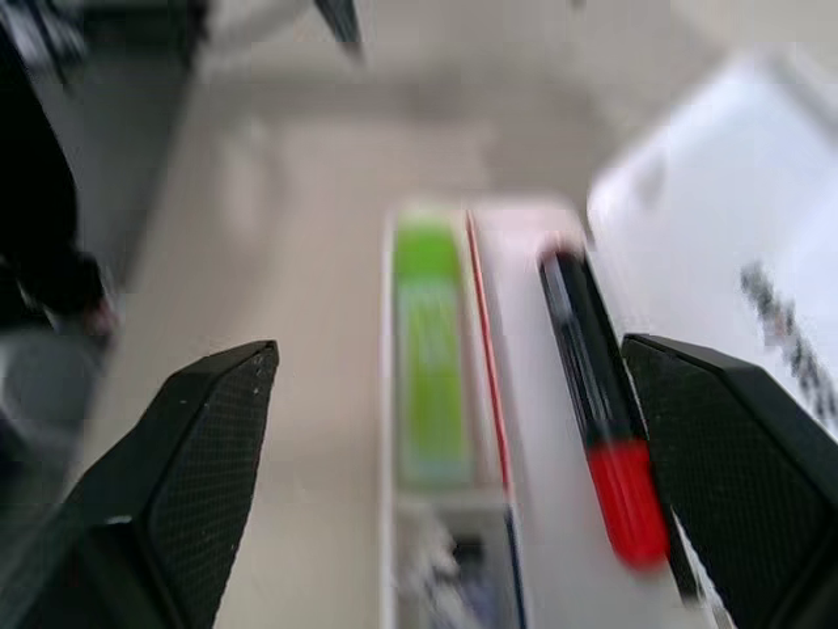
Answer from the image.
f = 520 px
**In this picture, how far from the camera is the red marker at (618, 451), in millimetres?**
Roughly 161 mm from the viewpoint.

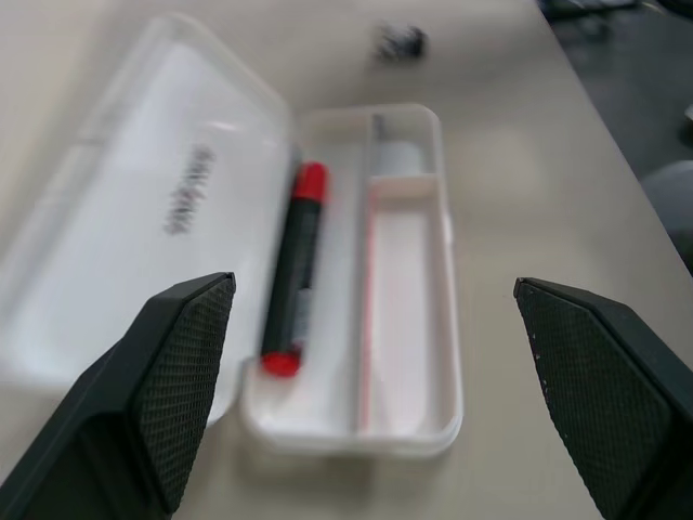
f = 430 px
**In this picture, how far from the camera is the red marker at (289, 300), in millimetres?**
Roughly 193 mm from the viewpoint.

